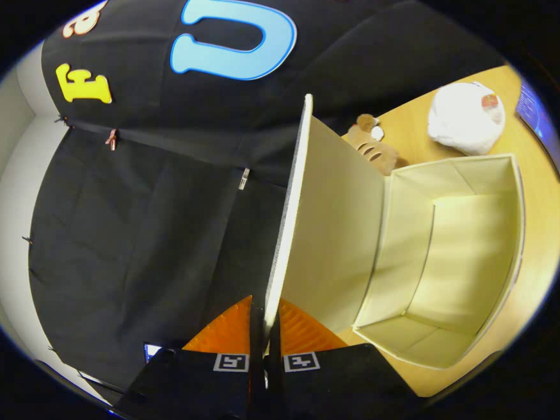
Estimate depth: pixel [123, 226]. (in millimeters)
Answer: ~683 mm
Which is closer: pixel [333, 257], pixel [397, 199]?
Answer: Pixel [333, 257]
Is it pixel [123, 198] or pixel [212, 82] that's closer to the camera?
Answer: Pixel [212, 82]
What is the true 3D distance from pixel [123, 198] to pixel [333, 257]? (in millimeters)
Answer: ~879 mm
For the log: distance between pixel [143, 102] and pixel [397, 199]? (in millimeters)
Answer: ~852 mm
